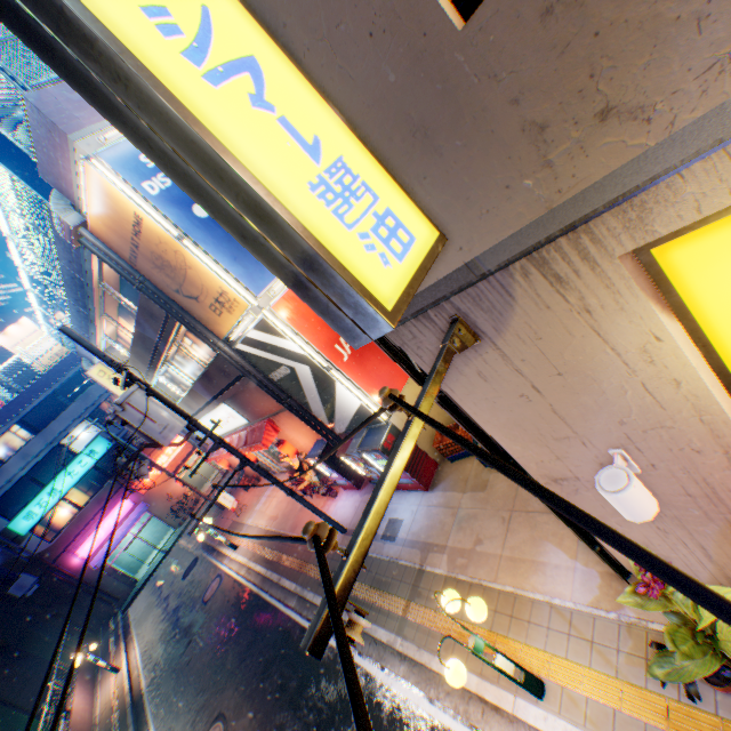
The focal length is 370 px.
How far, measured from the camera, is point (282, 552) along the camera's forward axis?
14391 millimetres

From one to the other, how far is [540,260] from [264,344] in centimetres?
855

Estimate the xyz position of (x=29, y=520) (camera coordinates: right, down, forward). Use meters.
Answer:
(-23.87, 10.98, 25.94)

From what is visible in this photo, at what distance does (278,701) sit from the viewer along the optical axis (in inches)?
374

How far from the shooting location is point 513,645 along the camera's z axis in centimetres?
613

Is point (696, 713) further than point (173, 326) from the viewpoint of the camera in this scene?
No

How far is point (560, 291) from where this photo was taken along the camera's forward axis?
7.57 ft

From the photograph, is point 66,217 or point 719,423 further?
point 66,217

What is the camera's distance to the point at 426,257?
2217 millimetres

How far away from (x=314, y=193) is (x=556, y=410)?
102 inches

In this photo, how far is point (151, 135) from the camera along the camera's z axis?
1678 mm

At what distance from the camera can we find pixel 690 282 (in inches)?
80.9

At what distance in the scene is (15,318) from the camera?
66375 millimetres

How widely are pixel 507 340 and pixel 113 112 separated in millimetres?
2683

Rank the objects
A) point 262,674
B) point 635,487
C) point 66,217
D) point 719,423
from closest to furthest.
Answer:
point 719,423 < point 635,487 < point 66,217 < point 262,674

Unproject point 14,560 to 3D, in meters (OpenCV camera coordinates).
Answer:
(-24.11, 13.37, 25.09)

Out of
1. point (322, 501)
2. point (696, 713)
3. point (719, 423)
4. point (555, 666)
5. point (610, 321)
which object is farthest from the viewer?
point (322, 501)

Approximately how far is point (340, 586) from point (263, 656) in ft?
41.6

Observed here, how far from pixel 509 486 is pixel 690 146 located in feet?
26.4

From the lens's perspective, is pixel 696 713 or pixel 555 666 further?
pixel 555 666

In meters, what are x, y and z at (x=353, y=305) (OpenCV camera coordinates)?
(-0.06, -0.31, 1.91)

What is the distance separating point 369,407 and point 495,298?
297 inches

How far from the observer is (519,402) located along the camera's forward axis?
128 inches
